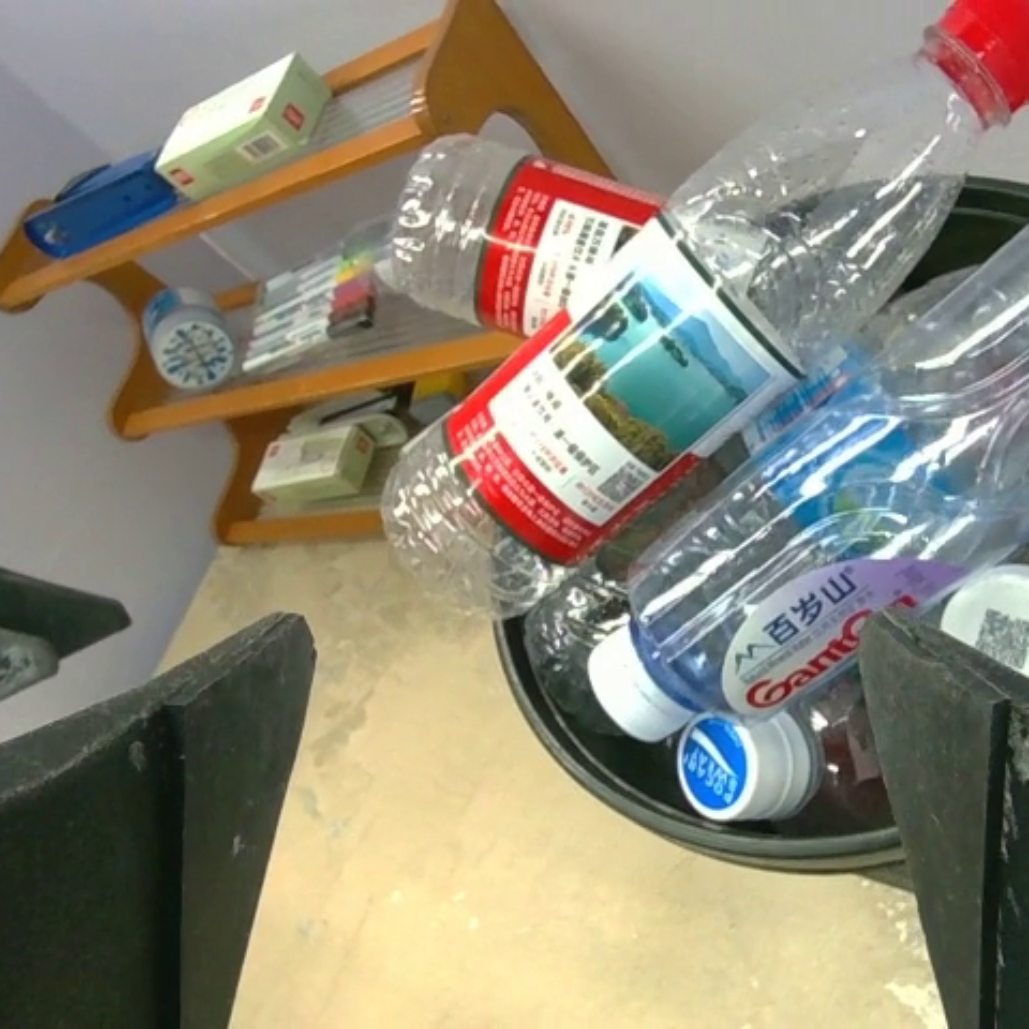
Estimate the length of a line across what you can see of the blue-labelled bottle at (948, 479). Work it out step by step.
True size ~ 5.4 cm
Edge pixels: (863, 373), (1007, 552)
Size in pixels = sqrt((1007 - 863)**2 + (552 - 373)**2) = 230 px
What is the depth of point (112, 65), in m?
0.720
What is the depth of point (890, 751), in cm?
13.6
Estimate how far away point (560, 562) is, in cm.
27.9
